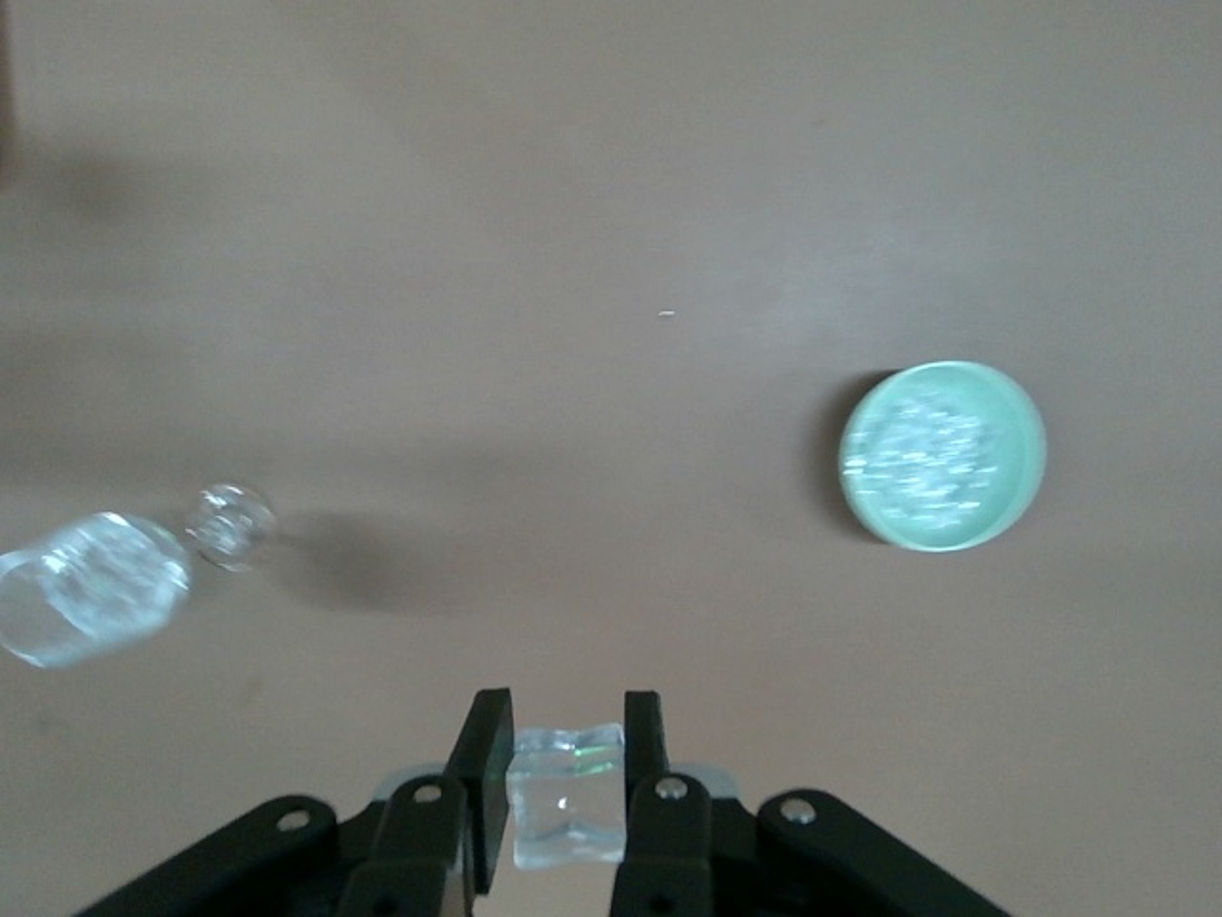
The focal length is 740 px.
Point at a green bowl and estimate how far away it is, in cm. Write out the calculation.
Pixel: (944, 447)
Edge pixels: (841, 456), (1045, 456)
Size in pixels = 1045 - 841 = 204 px
True size: about 14.7 cm
Distance = focal length * true size / size in pixels = 740 * 14.7 / 204 = 53.3 cm
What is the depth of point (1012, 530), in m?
0.576
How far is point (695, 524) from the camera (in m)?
0.580
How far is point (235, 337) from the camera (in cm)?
56.6
